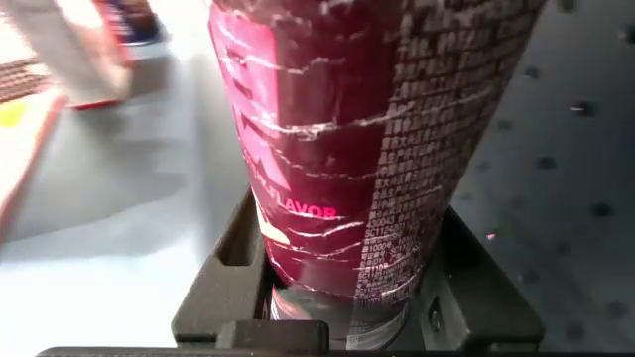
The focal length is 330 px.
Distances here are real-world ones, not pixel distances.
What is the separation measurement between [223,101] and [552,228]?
0.960 feet

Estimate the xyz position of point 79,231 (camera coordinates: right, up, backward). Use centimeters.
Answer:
(-16.9, -3.8, -23.0)

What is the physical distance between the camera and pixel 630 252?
102mm

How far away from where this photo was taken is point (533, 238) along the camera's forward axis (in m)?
0.138

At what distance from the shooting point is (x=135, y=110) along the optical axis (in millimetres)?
325

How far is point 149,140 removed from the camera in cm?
29.5

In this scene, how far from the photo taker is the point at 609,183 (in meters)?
0.104

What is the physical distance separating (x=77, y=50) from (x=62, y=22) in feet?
0.079

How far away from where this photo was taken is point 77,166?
0.274 meters

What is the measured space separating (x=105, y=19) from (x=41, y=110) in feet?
0.378

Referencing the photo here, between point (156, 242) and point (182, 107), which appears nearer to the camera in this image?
point (156, 242)

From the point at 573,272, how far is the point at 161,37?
0.491m

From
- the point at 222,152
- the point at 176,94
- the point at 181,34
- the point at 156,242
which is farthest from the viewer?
the point at 181,34

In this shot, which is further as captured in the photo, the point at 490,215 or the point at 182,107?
the point at 182,107

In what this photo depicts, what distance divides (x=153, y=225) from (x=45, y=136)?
171 millimetres

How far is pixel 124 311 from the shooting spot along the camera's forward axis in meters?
0.191

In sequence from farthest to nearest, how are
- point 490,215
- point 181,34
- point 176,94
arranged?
point 181,34
point 176,94
point 490,215

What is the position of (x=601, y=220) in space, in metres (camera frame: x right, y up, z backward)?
(0.096, -0.014, -0.108)

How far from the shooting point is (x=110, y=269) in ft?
0.688

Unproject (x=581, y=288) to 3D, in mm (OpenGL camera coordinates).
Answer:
(99, -41, -120)

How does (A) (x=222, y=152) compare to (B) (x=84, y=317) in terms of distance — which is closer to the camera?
(B) (x=84, y=317)

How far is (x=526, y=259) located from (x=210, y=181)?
214mm

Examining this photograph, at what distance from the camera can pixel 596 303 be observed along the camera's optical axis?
4.57 inches
